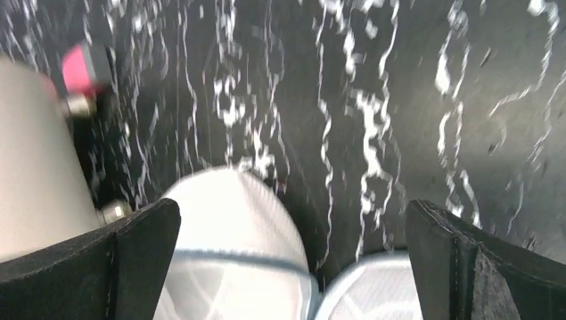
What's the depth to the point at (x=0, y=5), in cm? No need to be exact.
Around 52 centimetres
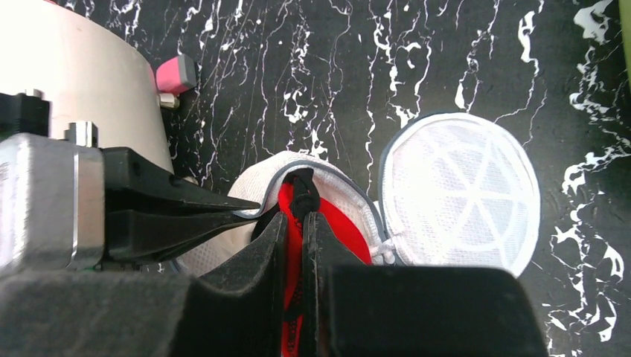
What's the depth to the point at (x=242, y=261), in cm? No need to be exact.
Around 9 centimetres
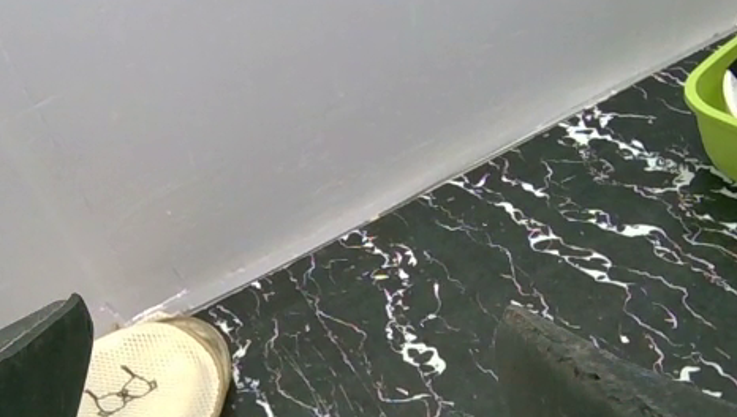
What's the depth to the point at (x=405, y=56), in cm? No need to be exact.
Around 66 centimetres
